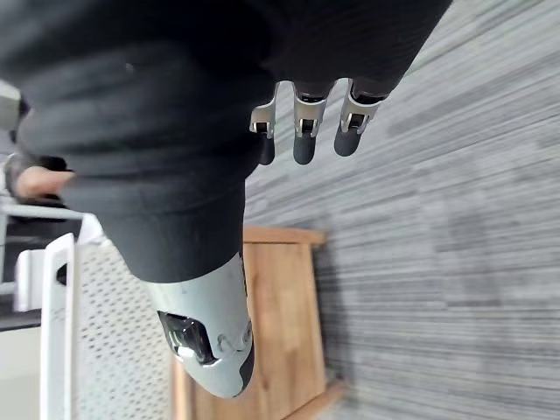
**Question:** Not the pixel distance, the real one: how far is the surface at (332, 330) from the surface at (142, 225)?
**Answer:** 81.5 centimetres

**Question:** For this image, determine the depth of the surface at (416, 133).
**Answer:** 64.6 centimetres

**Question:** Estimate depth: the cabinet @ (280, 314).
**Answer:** 53.4 centimetres

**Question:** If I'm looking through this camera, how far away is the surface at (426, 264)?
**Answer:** 60.9 centimetres

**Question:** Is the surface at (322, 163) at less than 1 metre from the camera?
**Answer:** Yes

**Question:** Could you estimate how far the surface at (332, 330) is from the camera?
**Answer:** 77.9 centimetres

